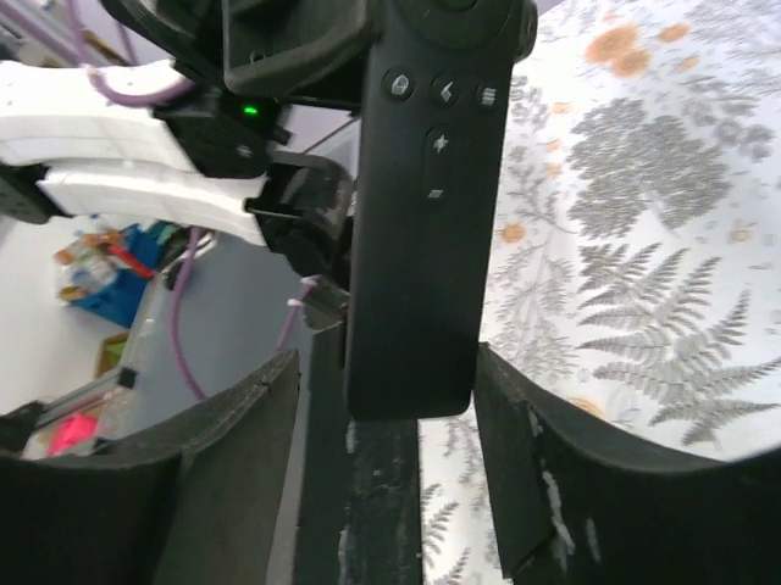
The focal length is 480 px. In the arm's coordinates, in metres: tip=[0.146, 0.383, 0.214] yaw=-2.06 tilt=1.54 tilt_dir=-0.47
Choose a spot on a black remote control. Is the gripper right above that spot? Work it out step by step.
Black remote control: at (443, 57)
Where the gripper would land: (587, 501)
Error right in the picture ≈ 0.054 m (measured parallel to the ground, though from here the point appears left of the landing spot)
Error up in the picture ≈ 0.041 m
Picture right, in the arm's axes = (cos(yaw), sin(yaw)) = (cos(-2.06), sin(-2.06)) = (-0.470, -0.883)
Picture up, in the arm's axes = (-sin(yaw), cos(yaw)) = (0.883, -0.470)
Move = error right · picture right + error up · picture up = 0.054 · (-0.470, -0.883) + 0.041 · (0.883, -0.470) = (0.011, -0.067) m
Goal = tip + move = (0.146, 0.383) + (0.011, -0.067) = (0.157, 0.316) m
Length of the move = √(0.011² + (-0.067)²) = 0.068 m
Lined up (within 0.02 m)? 0.068 ≥ 0.02, so no
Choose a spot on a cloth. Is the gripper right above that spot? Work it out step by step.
Cloth: at (632, 299)
Where the gripper would land: (587, 501)
Error right in the picture ≈ 0.061 m
Error up in the picture ≈ 0.117 m
Picture right, in the arm's axes = (cos(yaw), sin(yaw)) = (cos(-2.06), sin(-2.06)) = (-0.470, -0.883)
Picture up, in the arm's axes = (-sin(yaw), cos(yaw)) = (0.883, -0.470)
Move = error right · picture right + error up · picture up = 0.061 · (-0.470, -0.883) + 0.117 · (0.883, -0.470) = (0.075, -0.109) m
Goal = tip + move = (0.146, 0.383) + (0.075, -0.109) = (0.221, 0.274) m
Length of the move = √(0.075² + (-0.109)²) = 0.132 m
Lined up (within 0.02 m)? 0.132 ≥ 0.02, so no
